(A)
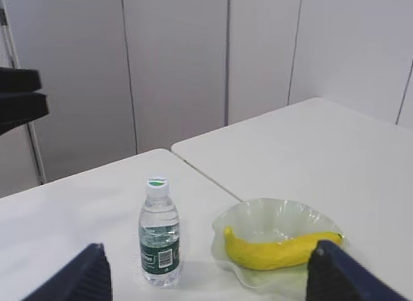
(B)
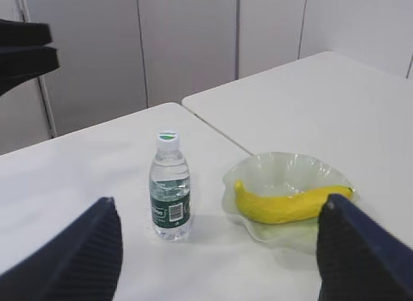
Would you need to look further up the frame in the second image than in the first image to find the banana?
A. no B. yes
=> B. yes
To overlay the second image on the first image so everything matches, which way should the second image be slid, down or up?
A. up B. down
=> B. down
